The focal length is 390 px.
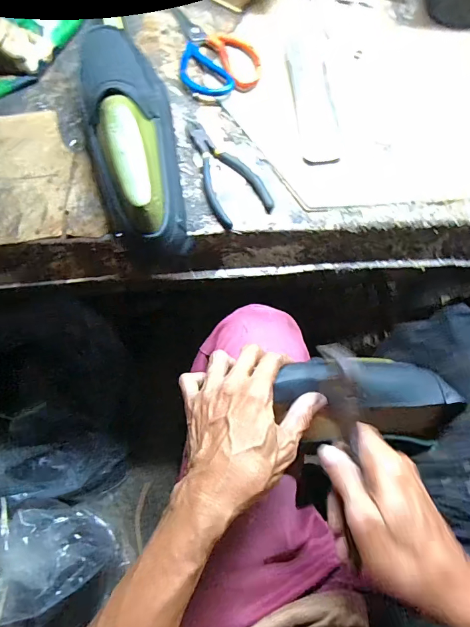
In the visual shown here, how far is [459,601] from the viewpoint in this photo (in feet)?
0.837

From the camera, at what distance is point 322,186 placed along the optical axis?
0.469 meters

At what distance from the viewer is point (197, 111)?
493mm

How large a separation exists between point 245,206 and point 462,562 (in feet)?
1.264

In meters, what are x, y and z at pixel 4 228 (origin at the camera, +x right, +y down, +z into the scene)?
(-0.260, -0.096, 0.436)

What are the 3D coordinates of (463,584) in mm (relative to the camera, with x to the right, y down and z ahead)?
(154, 182, 260)

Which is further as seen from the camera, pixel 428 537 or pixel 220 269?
pixel 220 269

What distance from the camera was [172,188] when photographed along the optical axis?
40.8 cm

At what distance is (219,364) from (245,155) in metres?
0.265

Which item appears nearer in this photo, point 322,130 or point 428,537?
point 428,537

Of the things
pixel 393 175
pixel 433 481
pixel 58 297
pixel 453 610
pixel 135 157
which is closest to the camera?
pixel 453 610

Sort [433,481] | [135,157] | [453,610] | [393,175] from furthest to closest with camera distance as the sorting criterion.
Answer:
[393,175] → [433,481] → [135,157] → [453,610]

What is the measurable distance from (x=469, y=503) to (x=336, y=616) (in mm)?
170

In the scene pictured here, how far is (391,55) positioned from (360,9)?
0.086 meters

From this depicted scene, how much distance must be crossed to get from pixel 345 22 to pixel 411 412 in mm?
525

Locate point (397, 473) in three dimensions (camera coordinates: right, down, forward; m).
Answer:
(0.124, 0.122, 0.295)

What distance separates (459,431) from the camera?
413mm

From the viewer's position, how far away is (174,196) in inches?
16.06

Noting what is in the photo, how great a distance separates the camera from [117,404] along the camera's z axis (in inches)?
32.03

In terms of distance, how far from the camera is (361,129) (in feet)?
1.594

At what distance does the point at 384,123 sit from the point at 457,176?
0.112 metres

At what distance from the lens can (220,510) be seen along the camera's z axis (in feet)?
0.963
